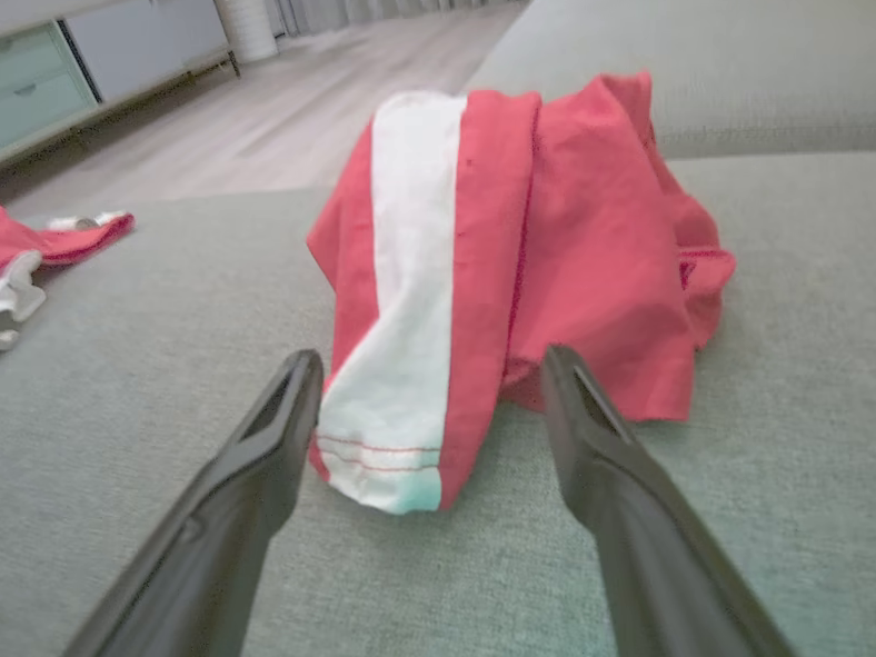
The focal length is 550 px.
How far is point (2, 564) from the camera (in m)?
0.181
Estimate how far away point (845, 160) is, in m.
0.300
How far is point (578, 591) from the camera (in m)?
0.136
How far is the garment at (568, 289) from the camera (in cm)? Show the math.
Actual size ≈ 13.3 cm
Edges: (336, 308), (729, 276)
Size in the image = √((729 - 336)² + (308 - 276)²) = 394 px
Distance = focal length × actual size / size in the image = 550 × 13.3 / 394 = 18.6 cm
